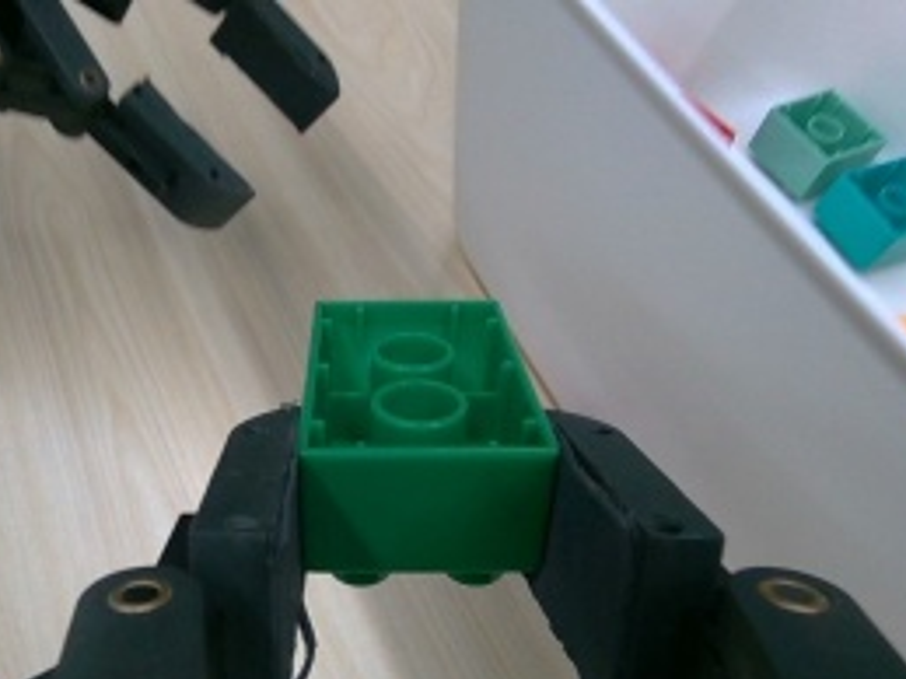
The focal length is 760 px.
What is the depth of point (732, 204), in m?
0.131
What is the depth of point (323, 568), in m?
0.096
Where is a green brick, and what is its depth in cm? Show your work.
Position in the image: (418, 435)
Opposite edges: (299, 441), (557, 441)
Size in pixels = 557 − 299 = 258 px
Real size ≈ 3.1 cm
Depth = focal length × real size ÷ size in pixels = 760 × 3.1 ÷ 258 = 9.1 cm
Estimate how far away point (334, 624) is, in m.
0.244
